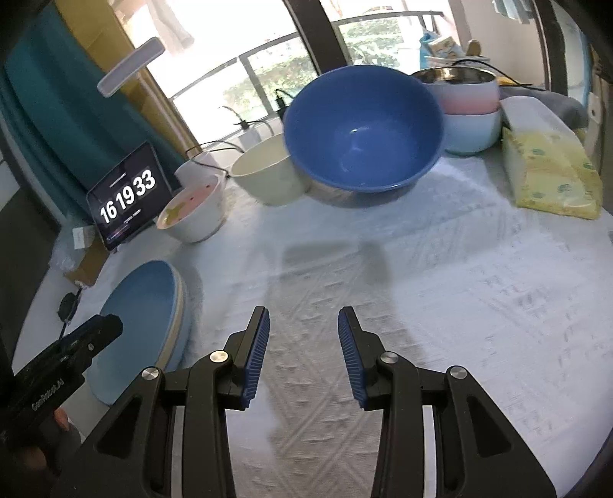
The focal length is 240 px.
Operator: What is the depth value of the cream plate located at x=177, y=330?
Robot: 7.2 inches.
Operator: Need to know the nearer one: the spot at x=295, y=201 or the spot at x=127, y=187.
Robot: The spot at x=295, y=201.
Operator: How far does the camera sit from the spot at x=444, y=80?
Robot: 8.2 inches.
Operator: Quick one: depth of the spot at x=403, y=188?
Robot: 9.4 inches.
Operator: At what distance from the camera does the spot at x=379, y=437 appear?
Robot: 4.1 inches.
